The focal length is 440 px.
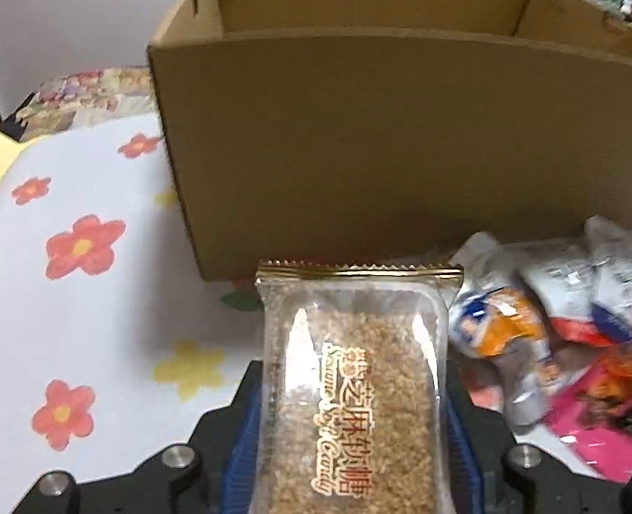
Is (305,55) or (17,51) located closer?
(305,55)

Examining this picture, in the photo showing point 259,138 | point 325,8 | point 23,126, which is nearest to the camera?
point 259,138

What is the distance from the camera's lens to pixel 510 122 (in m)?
0.167

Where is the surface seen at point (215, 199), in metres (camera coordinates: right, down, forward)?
(-0.043, -0.024, 0.179)

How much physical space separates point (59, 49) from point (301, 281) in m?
2.176

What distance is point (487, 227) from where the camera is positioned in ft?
0.718

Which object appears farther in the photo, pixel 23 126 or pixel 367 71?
pixel 23 126

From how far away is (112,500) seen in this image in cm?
6.7

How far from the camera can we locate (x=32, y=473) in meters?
0.142

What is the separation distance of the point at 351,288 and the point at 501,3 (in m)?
0.368

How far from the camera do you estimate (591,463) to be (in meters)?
0.142

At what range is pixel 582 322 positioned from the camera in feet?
0.563

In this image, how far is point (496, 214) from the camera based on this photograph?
213 mm

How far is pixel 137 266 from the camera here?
0.741 ft

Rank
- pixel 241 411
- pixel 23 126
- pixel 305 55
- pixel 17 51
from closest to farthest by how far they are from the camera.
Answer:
1. pixel 241 411
2. pixel 305 55
3. pixel 23 126
4. pixel 17 51

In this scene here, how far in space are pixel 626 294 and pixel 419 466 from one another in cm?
16.7

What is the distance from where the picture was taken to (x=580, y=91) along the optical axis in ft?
0.515

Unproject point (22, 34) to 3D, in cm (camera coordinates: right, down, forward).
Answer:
(-141.2, -103.5, 150.3)

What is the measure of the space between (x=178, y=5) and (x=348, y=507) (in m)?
0.208

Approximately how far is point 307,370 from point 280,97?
9.5cm

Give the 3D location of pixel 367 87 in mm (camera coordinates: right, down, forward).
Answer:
(18, -62, 149)

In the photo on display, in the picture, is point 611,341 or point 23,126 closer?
point 611,341

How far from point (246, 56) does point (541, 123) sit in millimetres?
130
